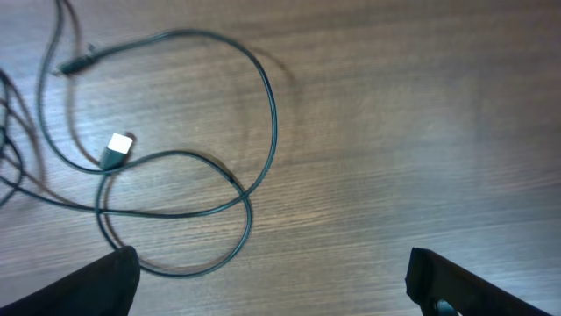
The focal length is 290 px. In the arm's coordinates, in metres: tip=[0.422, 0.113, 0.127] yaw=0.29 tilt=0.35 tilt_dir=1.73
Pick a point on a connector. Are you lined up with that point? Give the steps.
Connector: pixel (116, 153)
Going straight down, the gripper lands at: (270, 187)
Gap right in the picture: about -0.122 m
Gap up in the picture: about 0.027 m
Picture right, in the arm's axes = (cos(yaw), sin(yaw)) = (cos(0.29), sin(0.29)) = (0.958, 0.286)
Picture up, in the arm's axes = (-sin(yaw), cos(yaw)) = (-0.286, 0.958)
Move = gap right * picture right + gap up * picture up = -0.122 * (0.958, 0.286) + 0.027 * (-0.286, 0.958) = (-0.125, -0.009) m
New position = tip + move = (0.422, 0.113) + (-0.125, -0.009) = (0.297, 0.104) m
Length of the move = sqrt((-0.125)^2 + (-0.009)^2) = 0.125 m
Lined up (within 0.02 m)? 0.125 >= 0.02, so no
